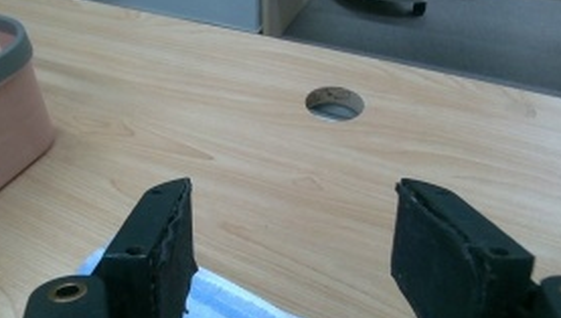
Which would the camera see as farther away: the surface at 185,88 or the surface at 248,260?

surface at 185,88

hey which is further back, the surface at 377,7 or the surface at 349,69

surface at 377,7

Which one is closer up, the surface at 318,37 or the surface at 63,110?

surface at 63,110

Guess how far the surface at 169,191 is from the lens. (in centimeters)

9.2

Distance between the surface at 185,88 and the surface at 248,260 please
(in centimeters)

19.3

